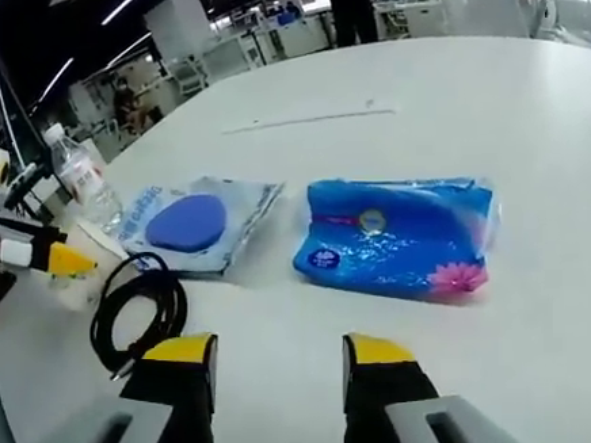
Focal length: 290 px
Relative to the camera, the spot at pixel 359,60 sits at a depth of 63.2 cm.
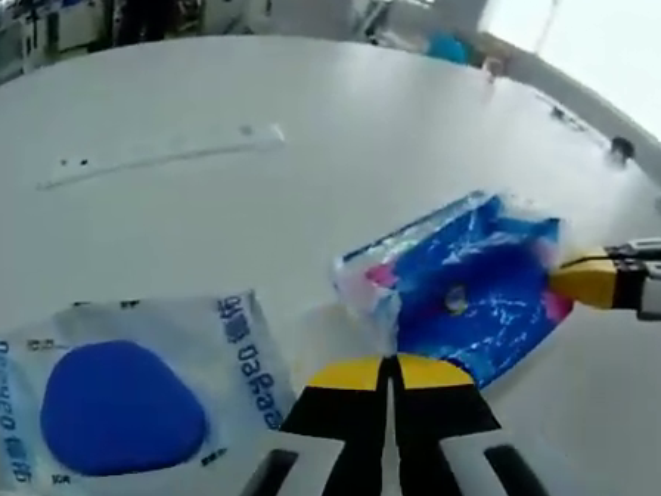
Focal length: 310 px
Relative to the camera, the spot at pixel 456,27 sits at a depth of 202.1 cm.
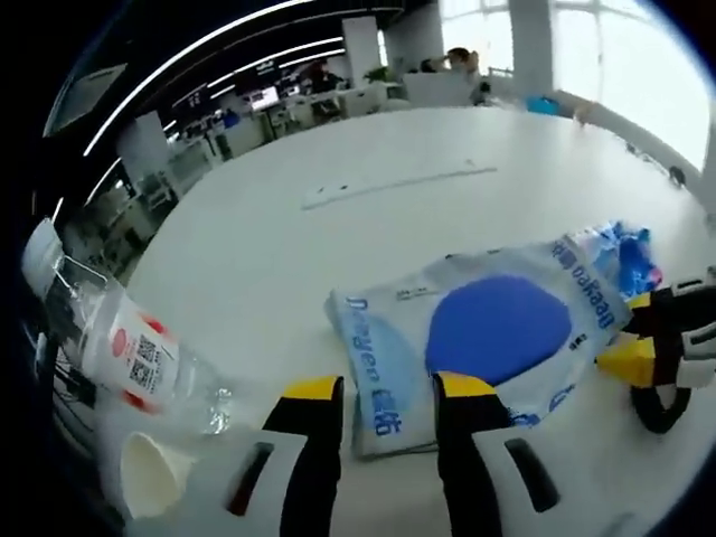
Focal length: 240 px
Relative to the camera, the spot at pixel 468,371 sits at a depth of 12.3 cm.
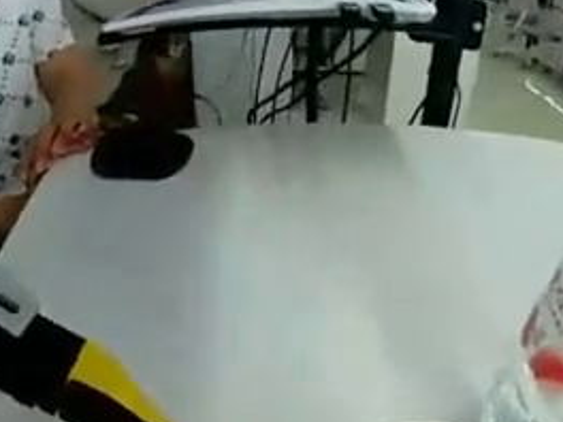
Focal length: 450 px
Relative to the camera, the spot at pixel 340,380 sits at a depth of 21.8 cm.
